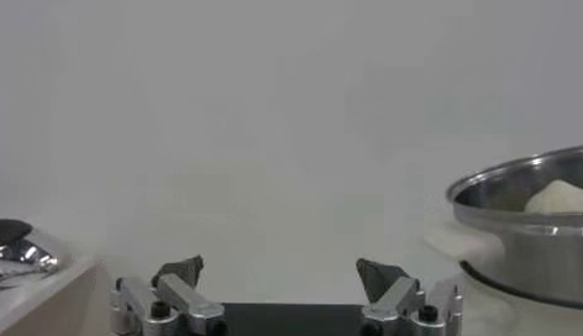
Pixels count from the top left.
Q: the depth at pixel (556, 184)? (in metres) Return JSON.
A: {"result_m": 0.484}
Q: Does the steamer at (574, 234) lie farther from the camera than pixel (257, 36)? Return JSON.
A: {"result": false}
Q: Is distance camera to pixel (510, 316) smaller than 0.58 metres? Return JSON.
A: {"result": true}
